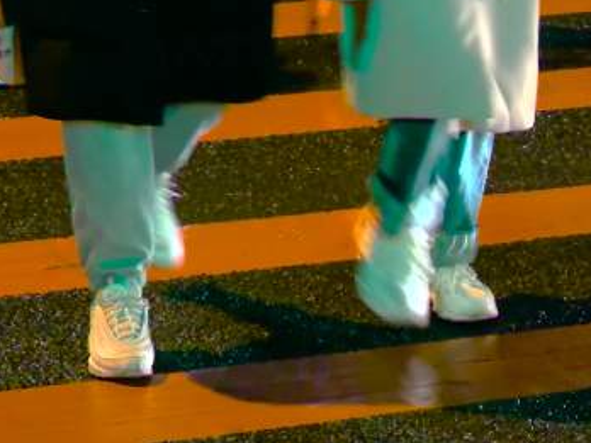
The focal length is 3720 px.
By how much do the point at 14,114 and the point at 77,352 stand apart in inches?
118

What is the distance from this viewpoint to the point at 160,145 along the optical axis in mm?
7556

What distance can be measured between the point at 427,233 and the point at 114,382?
69 cm

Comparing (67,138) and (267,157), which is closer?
(67,138)

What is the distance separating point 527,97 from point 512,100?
0.07 meters

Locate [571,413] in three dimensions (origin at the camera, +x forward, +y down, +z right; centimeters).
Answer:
(703, 36, 52)

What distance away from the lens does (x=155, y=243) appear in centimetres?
759

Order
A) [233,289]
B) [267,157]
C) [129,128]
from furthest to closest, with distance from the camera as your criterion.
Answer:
[267,157]
[233,289]
[129,128]

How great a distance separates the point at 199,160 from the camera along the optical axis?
981cm

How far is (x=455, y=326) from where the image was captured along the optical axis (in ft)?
25.6

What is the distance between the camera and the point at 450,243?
7.71 m

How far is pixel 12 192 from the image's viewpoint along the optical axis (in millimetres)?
9376

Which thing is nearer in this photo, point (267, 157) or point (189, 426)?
point (189, 426)

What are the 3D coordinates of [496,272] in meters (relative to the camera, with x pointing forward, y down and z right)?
(8.38, 0.11, 0.45)

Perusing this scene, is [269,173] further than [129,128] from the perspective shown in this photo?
Yes

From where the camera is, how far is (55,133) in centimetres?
1024

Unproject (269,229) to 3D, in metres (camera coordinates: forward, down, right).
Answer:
(8.93, 0.02, -0.06)

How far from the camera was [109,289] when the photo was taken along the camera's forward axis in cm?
739

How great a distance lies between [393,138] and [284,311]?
0.90m

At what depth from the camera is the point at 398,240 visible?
7328 millimetres

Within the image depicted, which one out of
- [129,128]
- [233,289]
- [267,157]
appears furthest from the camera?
[267,157]

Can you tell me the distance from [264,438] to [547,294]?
1.41 metres

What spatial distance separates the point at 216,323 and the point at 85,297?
37 cm
